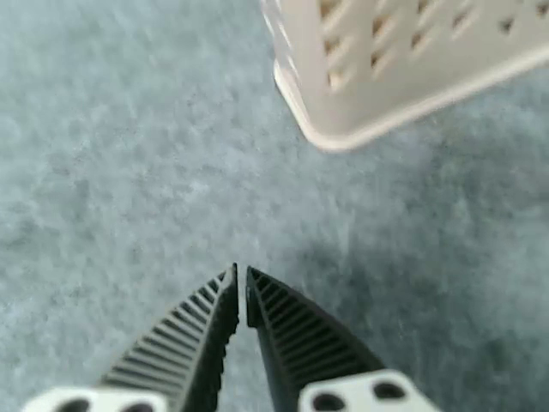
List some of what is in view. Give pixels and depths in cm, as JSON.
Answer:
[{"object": "table", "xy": [111, 155], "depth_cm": 18.6}]

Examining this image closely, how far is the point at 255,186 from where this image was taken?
0.538 ft

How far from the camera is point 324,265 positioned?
148 millimetres

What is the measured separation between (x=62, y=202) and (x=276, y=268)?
0.11m

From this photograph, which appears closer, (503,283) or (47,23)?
(503,283)

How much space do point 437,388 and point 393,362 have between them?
0.051 feet

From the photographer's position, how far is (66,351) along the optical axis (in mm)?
158

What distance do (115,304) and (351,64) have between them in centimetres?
12.9

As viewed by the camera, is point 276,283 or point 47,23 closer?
point 276,283

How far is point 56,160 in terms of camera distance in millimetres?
193

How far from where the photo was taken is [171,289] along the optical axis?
0.517 ft

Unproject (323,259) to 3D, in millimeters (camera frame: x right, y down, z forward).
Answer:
(22, 22, 148)

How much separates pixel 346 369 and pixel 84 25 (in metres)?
0.23

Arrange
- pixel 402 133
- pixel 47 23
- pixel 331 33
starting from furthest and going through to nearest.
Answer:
pixel 47 23 > pixel 402 133 > pixel 331 33

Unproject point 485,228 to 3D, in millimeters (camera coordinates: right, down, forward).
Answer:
(79, 10, 141)

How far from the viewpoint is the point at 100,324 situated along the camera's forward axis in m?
0.16

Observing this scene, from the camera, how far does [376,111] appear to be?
0.490 feet

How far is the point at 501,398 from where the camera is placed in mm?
126
